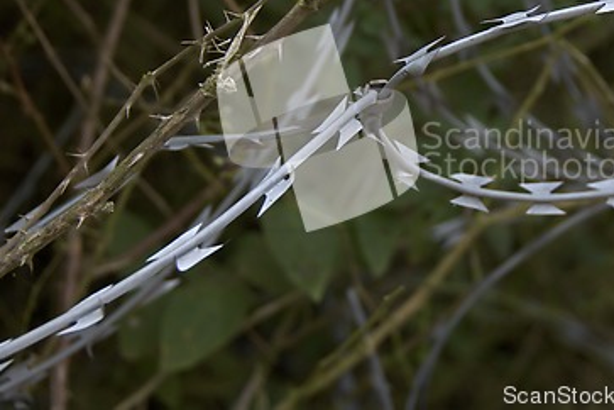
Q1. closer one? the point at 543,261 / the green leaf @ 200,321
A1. The green leaf @ 200,321

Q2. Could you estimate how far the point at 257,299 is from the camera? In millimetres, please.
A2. Approximately 743 mm

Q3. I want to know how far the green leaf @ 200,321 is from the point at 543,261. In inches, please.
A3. Approximately 9.2 in

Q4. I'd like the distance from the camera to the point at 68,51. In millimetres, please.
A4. Approximately 826 mm

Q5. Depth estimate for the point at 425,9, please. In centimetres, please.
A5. Approximately 79.1 cm

